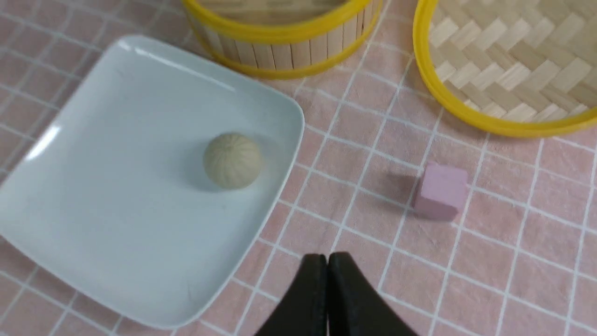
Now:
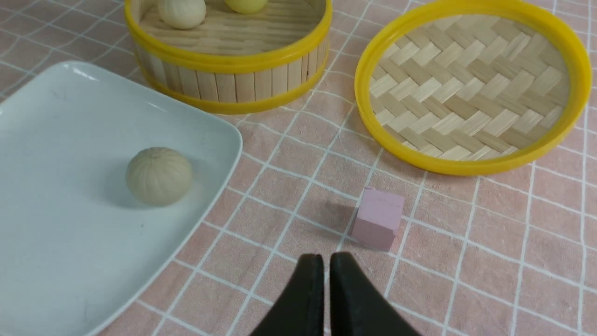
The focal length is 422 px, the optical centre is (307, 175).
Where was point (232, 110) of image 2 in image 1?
[288, 76]
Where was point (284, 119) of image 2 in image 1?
[341, 82]
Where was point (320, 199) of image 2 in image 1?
[381, 170]
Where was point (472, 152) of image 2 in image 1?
[537, 111]
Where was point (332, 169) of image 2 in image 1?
[392, 136]
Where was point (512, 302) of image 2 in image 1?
[572, 269]
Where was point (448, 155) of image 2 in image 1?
[513, 115]
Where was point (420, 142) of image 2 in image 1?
[483, 99]
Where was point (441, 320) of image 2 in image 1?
[502, 288]
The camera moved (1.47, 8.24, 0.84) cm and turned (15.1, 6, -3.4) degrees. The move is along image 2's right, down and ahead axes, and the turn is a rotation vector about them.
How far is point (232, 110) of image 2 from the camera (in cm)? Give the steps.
Same point in image 1: (288, 76)
Lens distortion: small
Without the rotation = (288, 76) rotated by (-15.1, -6, 3.4) degrees = (247, 186)
Disparity in y = 186 - 110 = 76 px
Pixels from centre = 186 - 175 = 11 px
Depth = (focal length * move down - pixels from centre * move ahead) / disparity = (422 * 8.24 - 11 * 0.84) / 76 = (3477.28 - 9.24) / 76 = 3468.04 / 76 = 45.6 cm
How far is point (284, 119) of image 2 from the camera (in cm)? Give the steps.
Same point in image 1: (341, 82)
Lens distortion: small
Without the rotation = (341, 82) rotated by (-15.1, -6, 3.4) degrees = (298, 196)
Disparity in y = 196 - 119 = 77 px
Pixels from centre = 196 - 175 = 21 px
Depth = (focal length * move down - pixels from centre * move ahead) / disparity = (422 * 8.24 - 21 * 0.84) / 77 = (3477.28 - 17.64) / 77 = 3459.64 / 77 = 44.9 cm
